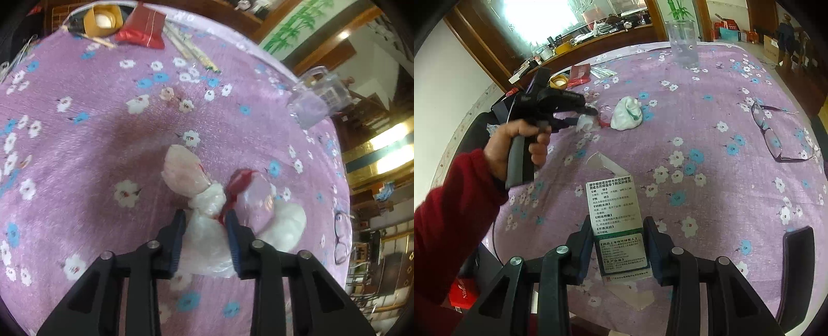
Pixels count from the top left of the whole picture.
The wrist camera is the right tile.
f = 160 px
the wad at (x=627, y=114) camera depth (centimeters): 27
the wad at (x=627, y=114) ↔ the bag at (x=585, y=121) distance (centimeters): 10
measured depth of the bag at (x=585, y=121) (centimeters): 32
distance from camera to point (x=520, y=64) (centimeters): 94
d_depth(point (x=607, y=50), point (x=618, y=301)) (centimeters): 50
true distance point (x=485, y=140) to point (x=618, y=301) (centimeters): 156
